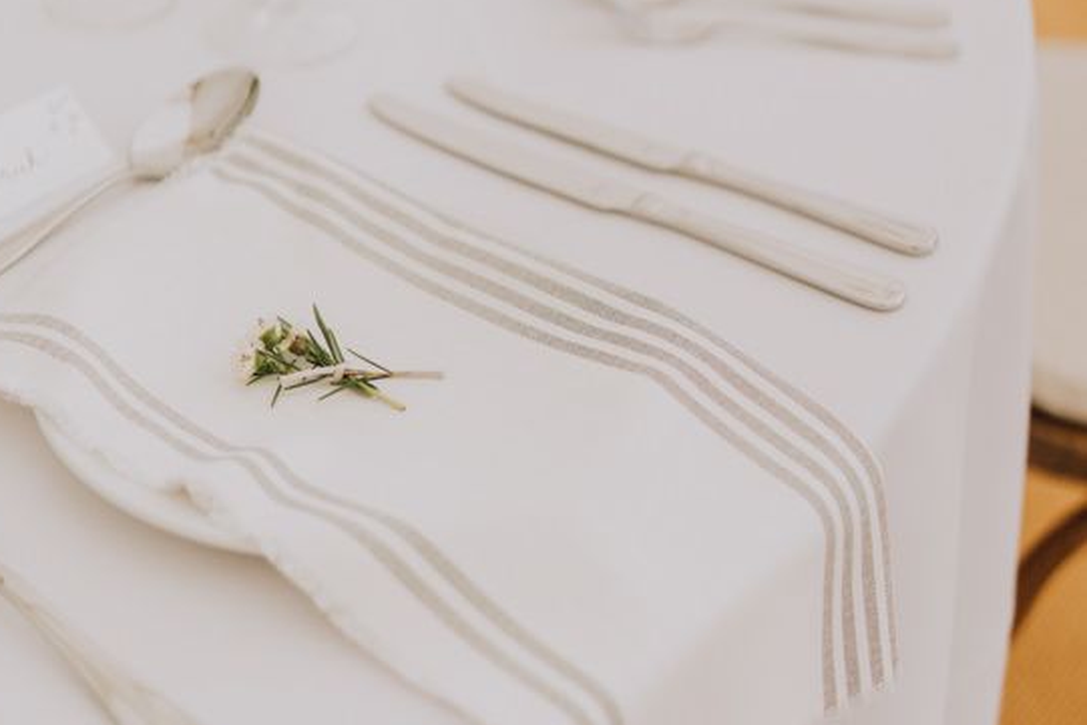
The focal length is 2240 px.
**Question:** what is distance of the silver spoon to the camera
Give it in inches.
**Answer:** 34.9

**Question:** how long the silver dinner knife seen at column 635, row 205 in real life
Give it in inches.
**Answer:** 8.5

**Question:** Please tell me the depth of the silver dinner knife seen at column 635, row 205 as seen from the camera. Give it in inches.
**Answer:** 33.3

